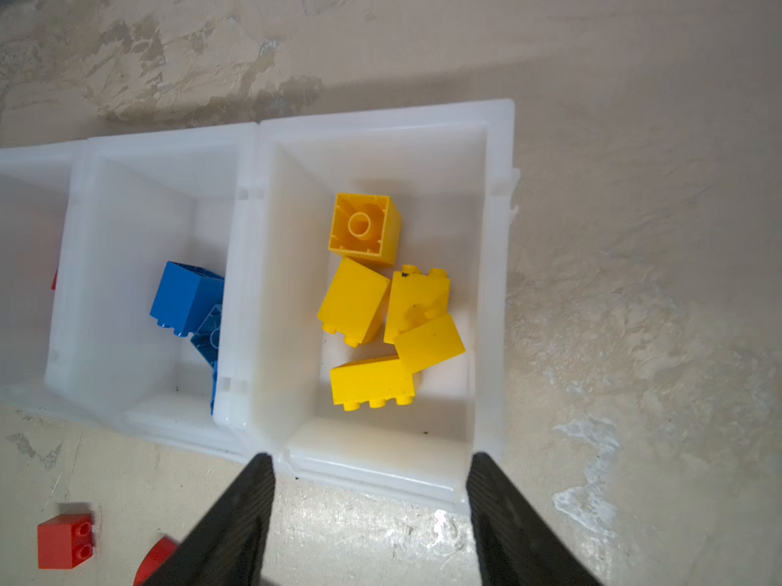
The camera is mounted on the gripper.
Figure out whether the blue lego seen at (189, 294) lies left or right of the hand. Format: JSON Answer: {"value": "left"}
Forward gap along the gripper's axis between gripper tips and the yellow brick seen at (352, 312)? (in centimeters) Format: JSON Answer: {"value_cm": 10.4}
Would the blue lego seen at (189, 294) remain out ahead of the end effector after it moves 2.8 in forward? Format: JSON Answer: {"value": true}
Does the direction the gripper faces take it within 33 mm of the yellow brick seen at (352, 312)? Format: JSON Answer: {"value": true}
